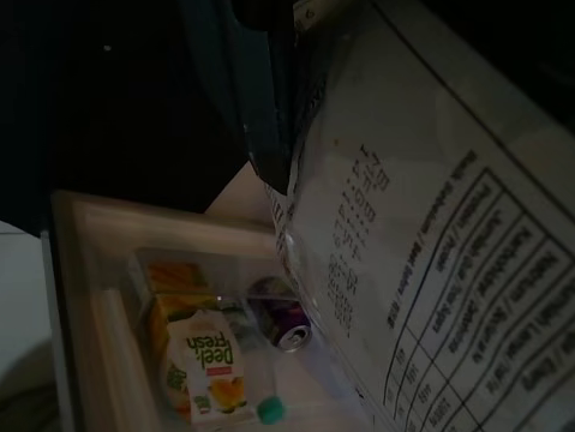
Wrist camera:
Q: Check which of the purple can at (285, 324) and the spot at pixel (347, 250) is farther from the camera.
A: The purple can at (285, 324)
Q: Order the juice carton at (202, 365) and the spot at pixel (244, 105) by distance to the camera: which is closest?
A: The spot at pixel (244, 105)
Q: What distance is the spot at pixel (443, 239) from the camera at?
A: 73 millimeters
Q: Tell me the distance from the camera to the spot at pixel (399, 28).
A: 70 millimeters
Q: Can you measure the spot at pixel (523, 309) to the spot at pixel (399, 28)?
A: 50 millimeters
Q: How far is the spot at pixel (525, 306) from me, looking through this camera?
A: 76 millimeters
